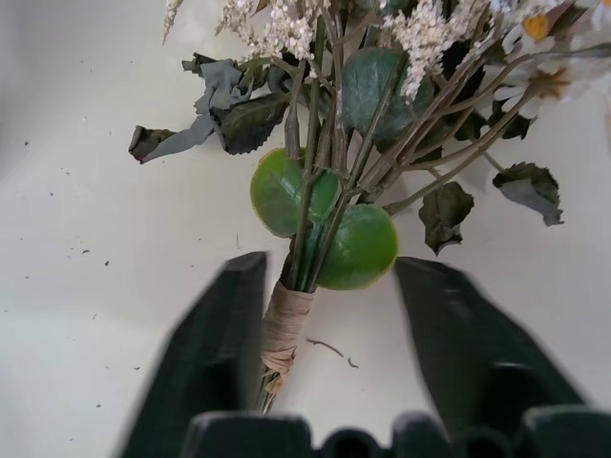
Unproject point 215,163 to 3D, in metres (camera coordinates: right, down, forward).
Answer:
(-0.034, -0.025, 0.149)

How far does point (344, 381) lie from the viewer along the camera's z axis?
143 millimetres

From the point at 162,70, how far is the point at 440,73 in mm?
109

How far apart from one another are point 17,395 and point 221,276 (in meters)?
0.114

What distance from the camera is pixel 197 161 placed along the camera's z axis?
149 millimetres

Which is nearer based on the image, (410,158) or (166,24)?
(410,158)

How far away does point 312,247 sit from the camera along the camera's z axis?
111 millimetres

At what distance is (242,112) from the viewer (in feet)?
0.389

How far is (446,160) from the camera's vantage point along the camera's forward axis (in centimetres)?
12.8

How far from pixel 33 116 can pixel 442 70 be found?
156mm

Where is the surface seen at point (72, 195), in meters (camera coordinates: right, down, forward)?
(-0.092, -0.013, 0.150)

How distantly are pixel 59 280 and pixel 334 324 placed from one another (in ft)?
0.359

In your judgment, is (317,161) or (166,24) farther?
(166,24)

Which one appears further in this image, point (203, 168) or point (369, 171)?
point (203, 168)

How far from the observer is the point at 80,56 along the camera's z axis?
0.504 feet

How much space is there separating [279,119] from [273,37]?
0.025m

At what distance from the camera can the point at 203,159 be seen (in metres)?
0.149

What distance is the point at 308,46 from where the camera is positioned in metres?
0.106

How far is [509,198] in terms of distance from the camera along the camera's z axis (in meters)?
0.132

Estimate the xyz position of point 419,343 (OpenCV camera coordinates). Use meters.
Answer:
(0.031, 0.031, 0.100)

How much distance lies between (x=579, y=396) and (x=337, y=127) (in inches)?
3.20
